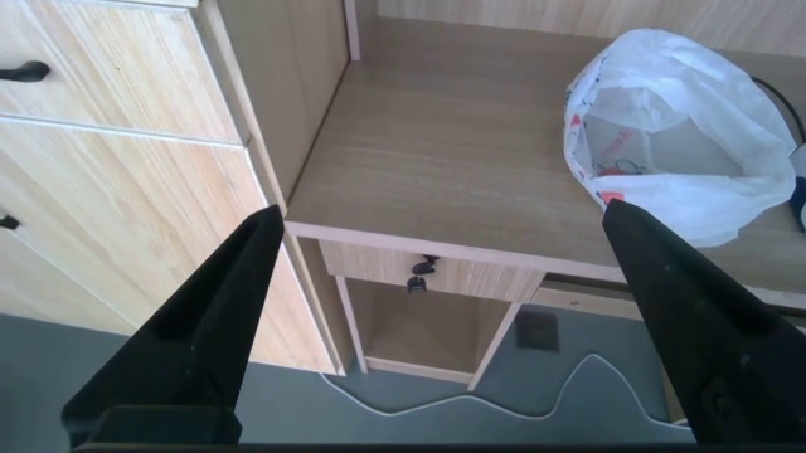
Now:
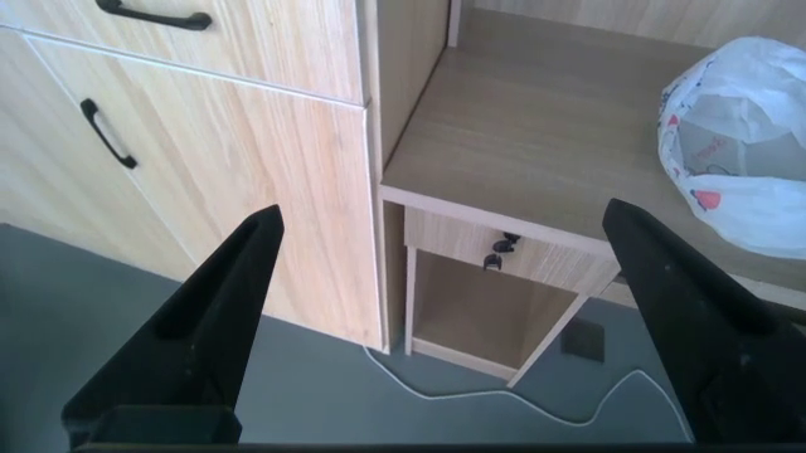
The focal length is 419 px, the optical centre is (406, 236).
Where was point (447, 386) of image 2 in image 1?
[408, 400]
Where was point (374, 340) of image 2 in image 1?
[325, 365]
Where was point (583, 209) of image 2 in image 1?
[498, 222]
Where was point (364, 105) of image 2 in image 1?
[244, 143]
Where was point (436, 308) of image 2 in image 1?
[386, 323]
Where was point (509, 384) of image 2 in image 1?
[469, 387]
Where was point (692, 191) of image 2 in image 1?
[597, 193]
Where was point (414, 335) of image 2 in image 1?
[367, 354]
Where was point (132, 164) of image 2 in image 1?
[14, 224]
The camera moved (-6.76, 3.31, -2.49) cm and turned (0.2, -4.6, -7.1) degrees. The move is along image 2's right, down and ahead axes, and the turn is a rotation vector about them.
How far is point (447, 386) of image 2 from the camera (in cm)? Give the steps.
Same point in image 1: (408, 400)
Lens distortion: small
Without the rotation = (408, 400) rotated by (-0.2, 4.6, 7.1) degrees = (421, 403)
Parallax in x = 421 - 447 = -26 px
Pixels from centre = 421 - 406 = 15 px
Depth = (focal length * move right - pixels from centre * move ahead) / parallax = (419 * (-6.76) - 15 * (-2.49)) / (-26) = (-2832.44 - (-37.35)) / (-26) = -2795.09 / (-26) = 107.5 cm
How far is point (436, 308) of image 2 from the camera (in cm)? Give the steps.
Same point in image 1: (386, 323)
Lens distortion: small
Without the rotation = (386, 323) rotated by (-0.2, 4.6, 7.1) degrees = (409, 323)
Parallax in x = 409 - 436 = -27 px
Pixels from centre = 409 - 406 = 3 px
Depth = (focal length * move right - pixels from centre * move ahead) / parallax = (419 * (-6.76) - 3 * (-2.49)) / (-27) = (-2832.44 - (-7.47)) / (-27) = -2824.97 / (-27) = 104.6 cm
